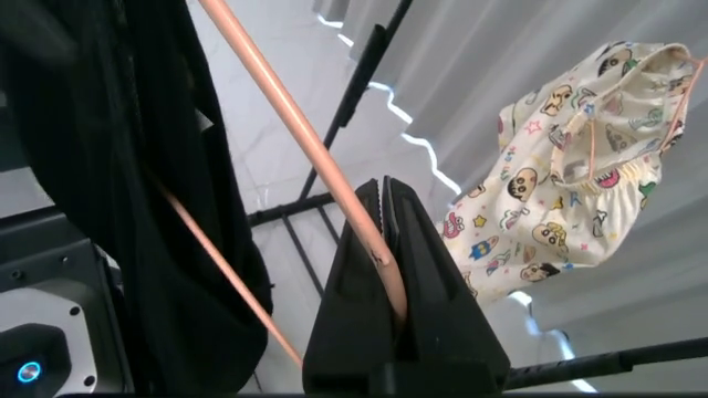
Q: Roughly how much farther back than pixel column 637, row 131 is pixel column 679, row 304? (in m) Tell me briefly.
A: Looks like 0.524 m.
Q: If you stretched a string from pixel column 679, row 304 straight to pixel column 459, row 67, how long would it be? (in m) Tell me briefly.
A: Roughly 0.999 m in a straight line.
Q: How far does the camera sit from pixel column 410, row 25? (in m) Tell me briefly.
A: About 1.521 m.
Q: what depth is pixel column 545, row 56 at
(in m) Tell me briefly.
A: That's 1.082 m.
Q: Pixel column 408, row 41 — depth? (in m) Tell me briefly.
A: Close to 1.560 m.
